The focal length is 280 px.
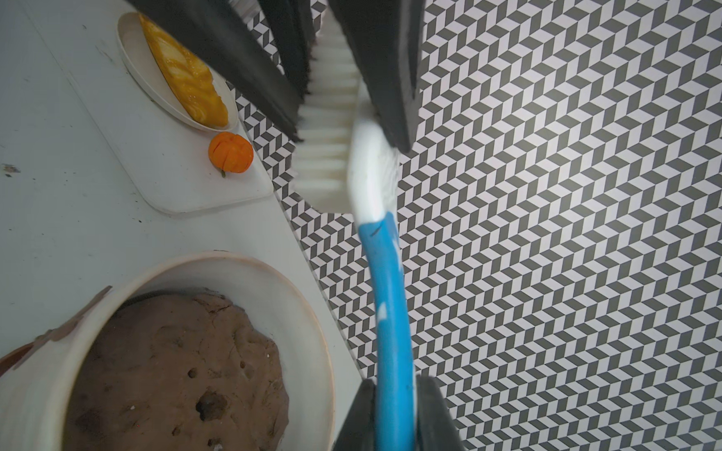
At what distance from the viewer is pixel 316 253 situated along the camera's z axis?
2.117 ft

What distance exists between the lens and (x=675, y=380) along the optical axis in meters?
0.443

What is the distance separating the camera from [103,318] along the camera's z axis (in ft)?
0.533

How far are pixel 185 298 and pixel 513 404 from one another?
611mm

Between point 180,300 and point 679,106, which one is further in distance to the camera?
point 679,106

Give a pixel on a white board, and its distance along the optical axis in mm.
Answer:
(207,185), 475 mm

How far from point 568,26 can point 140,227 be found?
0.690m

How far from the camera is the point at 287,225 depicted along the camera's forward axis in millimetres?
650

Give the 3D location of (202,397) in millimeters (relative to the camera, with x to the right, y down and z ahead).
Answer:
(-125, 127, 226)

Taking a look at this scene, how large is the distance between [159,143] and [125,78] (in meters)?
0.107

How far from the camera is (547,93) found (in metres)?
0.460

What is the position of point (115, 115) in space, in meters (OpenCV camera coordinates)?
(-0.328, -0.138, 0.392)

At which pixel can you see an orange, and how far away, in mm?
[231,153], 491 mm

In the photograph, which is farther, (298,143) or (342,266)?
(342,266)

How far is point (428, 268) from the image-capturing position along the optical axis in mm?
567

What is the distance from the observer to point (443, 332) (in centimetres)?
56.8

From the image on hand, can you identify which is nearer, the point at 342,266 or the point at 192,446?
the point at 192,446

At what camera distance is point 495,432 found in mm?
555

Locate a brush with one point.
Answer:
[388, 291]

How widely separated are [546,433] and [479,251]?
36.4 centimetres
